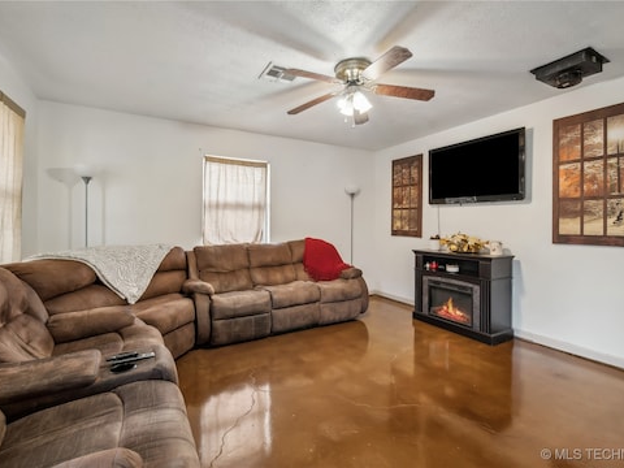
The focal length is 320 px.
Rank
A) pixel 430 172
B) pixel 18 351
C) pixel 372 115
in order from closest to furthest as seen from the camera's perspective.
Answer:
pixel 18 351, pixel 372 115, pixel 430 172

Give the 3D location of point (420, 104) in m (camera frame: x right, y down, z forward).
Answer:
(1.17, -1.39, 3.38)

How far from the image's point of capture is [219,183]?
4.43 metres

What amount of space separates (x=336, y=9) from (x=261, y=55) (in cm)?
76

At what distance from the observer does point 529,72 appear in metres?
2.65

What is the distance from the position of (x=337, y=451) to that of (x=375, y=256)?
411 centimetres

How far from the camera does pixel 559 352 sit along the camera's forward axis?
3.05 m

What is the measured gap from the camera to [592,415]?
2.03 m

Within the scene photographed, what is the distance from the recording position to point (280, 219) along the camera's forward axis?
487cm

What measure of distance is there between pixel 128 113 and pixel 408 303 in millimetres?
4582

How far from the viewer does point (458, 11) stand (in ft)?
6.24

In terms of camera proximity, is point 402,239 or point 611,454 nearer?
point 611,454

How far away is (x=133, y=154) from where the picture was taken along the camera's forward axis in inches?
155

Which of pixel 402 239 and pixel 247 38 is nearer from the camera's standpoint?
pixel 247 38

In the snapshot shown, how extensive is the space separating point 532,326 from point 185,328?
142 inches

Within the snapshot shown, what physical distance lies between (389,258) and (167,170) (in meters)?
3.58

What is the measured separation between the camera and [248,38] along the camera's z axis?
2.24 meters

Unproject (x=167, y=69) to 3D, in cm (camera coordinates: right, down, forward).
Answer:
(-122, -139, 275)

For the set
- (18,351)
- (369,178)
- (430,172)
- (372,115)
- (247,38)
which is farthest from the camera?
(369,178)

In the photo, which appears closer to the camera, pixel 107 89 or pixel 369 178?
pixel 107 89

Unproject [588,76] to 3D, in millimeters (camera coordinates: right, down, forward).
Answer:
(2344, -1338, 2609)

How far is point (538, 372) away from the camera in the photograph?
2630mm

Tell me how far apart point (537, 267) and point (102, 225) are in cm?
492
